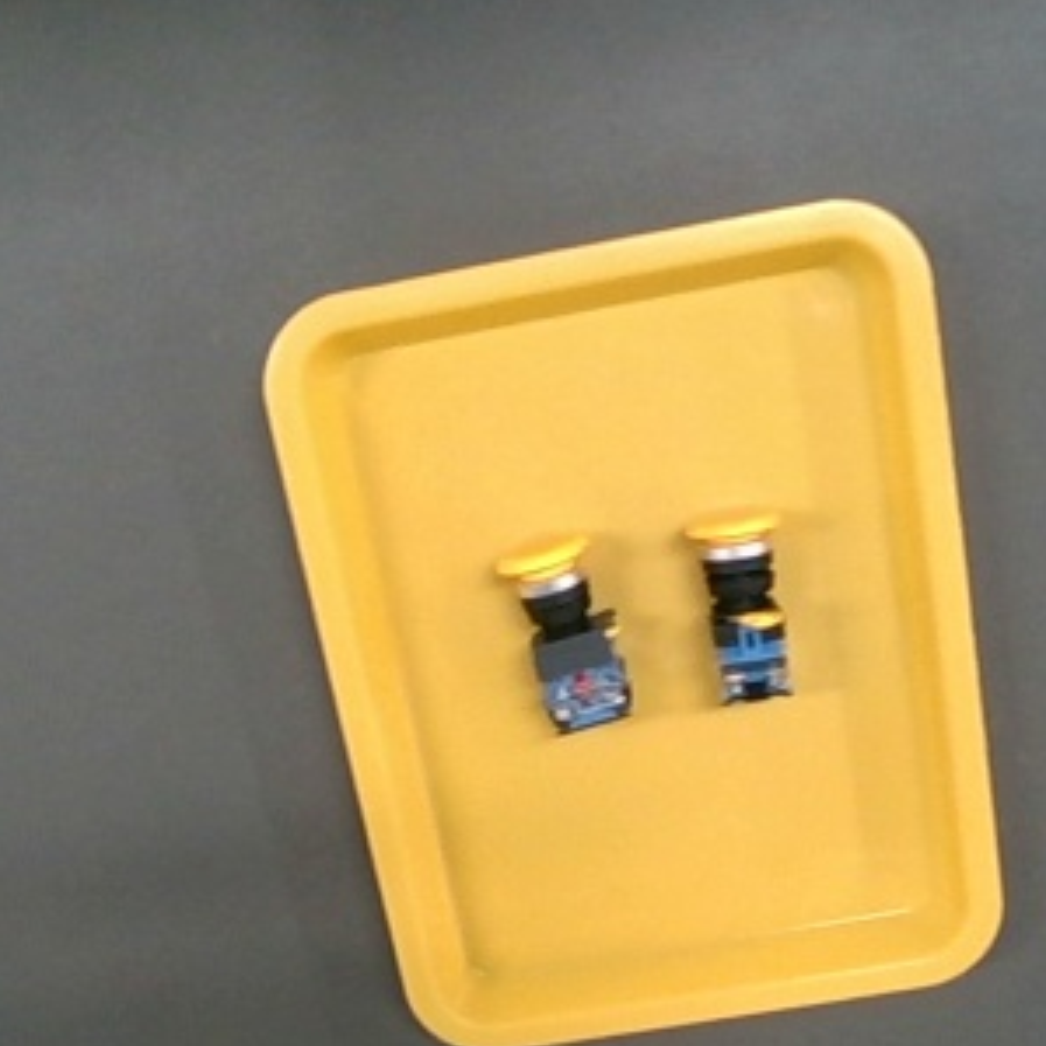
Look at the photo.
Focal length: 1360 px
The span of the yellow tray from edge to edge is 265 millimetres.
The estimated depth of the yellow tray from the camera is 615 millimetres.
